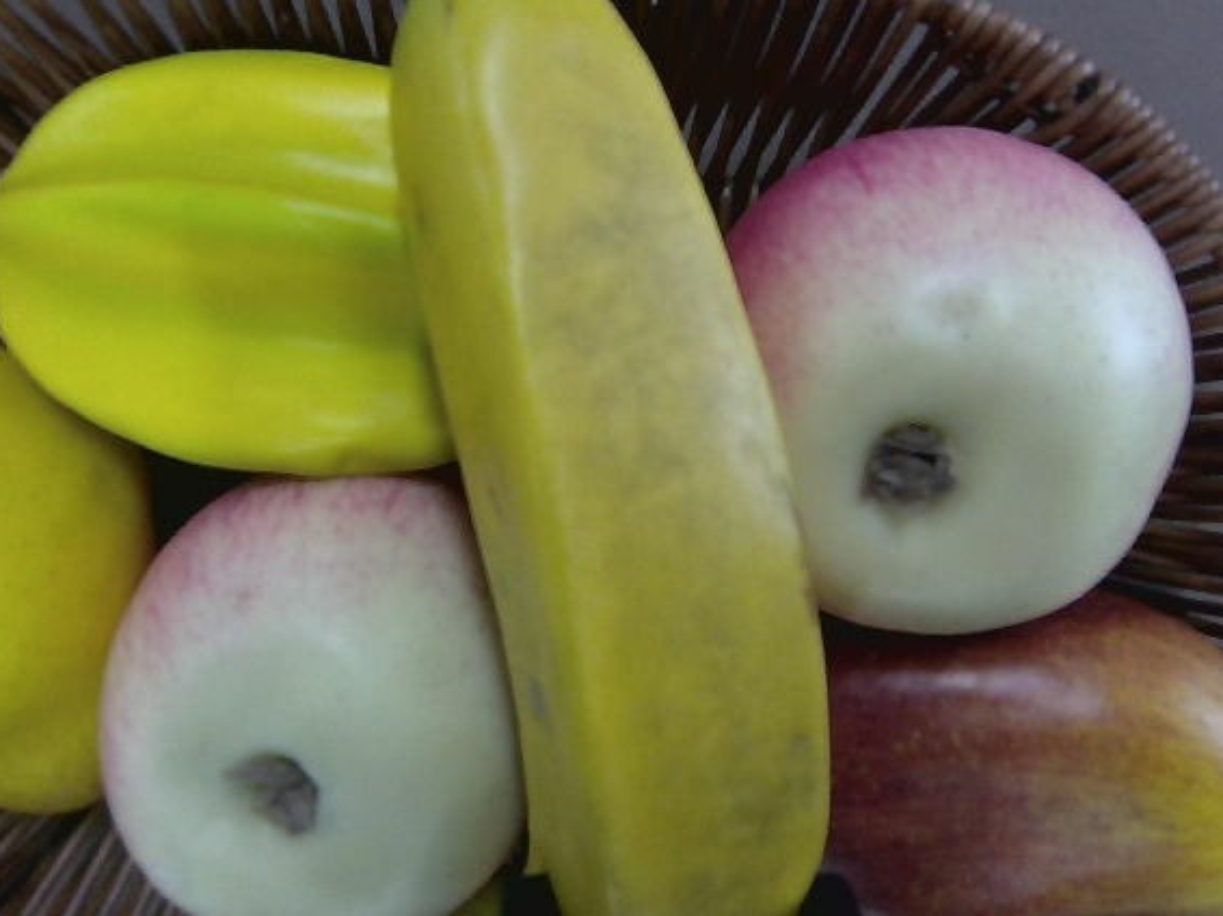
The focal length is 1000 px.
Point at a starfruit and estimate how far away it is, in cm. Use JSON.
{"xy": [197, 268], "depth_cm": 14.9}
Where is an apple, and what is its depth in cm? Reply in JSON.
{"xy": [964, 312], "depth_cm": 13.6}
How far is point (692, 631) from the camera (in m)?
0.098
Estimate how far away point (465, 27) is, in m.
0.103
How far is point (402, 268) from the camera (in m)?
0.149
